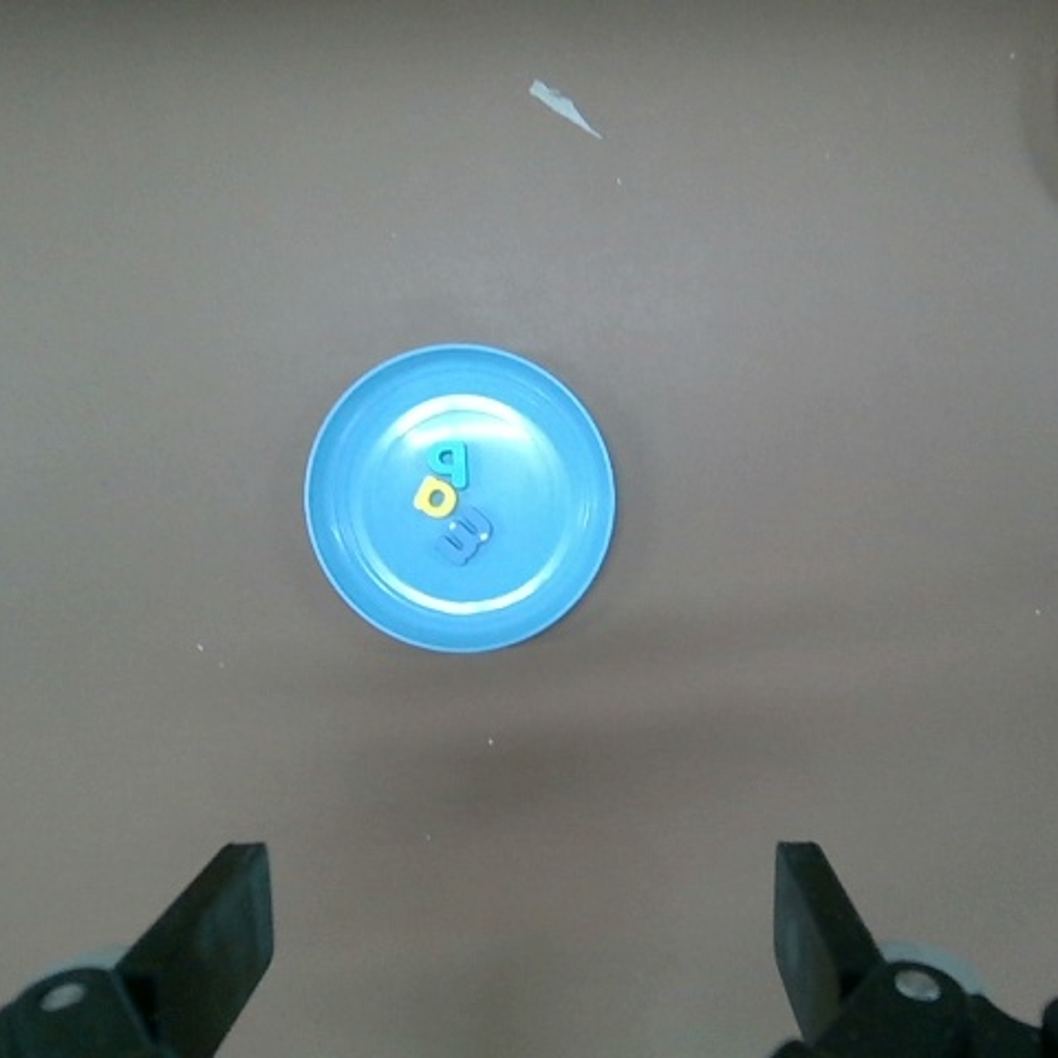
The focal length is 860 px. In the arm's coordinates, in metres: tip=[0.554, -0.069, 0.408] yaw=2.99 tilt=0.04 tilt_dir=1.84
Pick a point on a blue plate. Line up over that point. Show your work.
Blue plate: pixel (457, 490)
Where the gripper would land: (553, 554)
Gap right in the image ≈ -0.062 m
Gap up in the image ≈ 0.044 m
Image right, in the arm's axes = (cos(yaw), sin(yaw)) = (cos(2.99), sin(2.99)) = (-0.989, 0.151)
Image up, in the arm's axes = (-sin(yaw), cos(yaw)) = (-0.151, -0.989)
Move = gap right × image right + gap up × image up = -0.062 × (-0.989, 0.151) + 0.044 × (-0.151, -0.989) = (0.055, -0.053) m
Goal = tip + move = (0.554, -0.069) + (0.055, -0.053) = (0.609, -0.122) m
Distance to move = √(0.055² + (-0.053)²) = 0.076 m
Lined up to begin with (within 0.02 m)? 0.076 ≥ 0.02, so no
